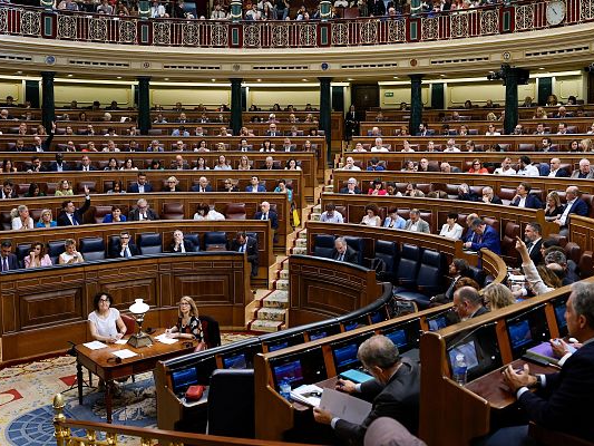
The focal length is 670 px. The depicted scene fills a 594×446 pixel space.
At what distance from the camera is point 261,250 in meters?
9.71

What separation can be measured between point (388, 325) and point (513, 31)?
39.0ft

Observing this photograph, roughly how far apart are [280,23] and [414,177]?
765 cm

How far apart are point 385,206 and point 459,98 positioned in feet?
37.3

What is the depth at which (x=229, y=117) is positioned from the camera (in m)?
18.2

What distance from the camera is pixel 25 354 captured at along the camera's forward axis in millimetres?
7629

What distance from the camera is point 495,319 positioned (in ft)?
10.1

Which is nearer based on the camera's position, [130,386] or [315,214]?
[130,386]

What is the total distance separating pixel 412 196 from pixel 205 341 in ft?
14.8

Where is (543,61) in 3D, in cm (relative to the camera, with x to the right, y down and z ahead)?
(521, -341, 1407)

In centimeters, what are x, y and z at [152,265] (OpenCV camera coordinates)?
(-185, 55, 858)

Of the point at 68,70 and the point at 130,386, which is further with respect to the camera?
the point at 68,70

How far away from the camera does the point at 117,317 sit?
268 inches

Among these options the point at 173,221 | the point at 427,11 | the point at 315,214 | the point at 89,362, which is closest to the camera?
the point at 89,362

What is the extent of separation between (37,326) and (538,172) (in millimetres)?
7066

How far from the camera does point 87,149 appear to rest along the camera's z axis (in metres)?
13.3

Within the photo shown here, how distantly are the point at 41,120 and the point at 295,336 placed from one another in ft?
43.8

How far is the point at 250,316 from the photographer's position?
29.3 feet

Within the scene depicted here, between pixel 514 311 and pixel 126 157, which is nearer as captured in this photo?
pixel 514 311

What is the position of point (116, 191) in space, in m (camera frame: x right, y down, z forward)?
(-3.00, -0.53, 11.17)

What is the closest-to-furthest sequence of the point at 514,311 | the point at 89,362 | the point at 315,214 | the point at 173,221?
the point at 514,311 < the point at 89,362 < the point at 173,221 < the point at 315,214

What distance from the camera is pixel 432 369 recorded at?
266 cm

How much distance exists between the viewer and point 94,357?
5943 mm
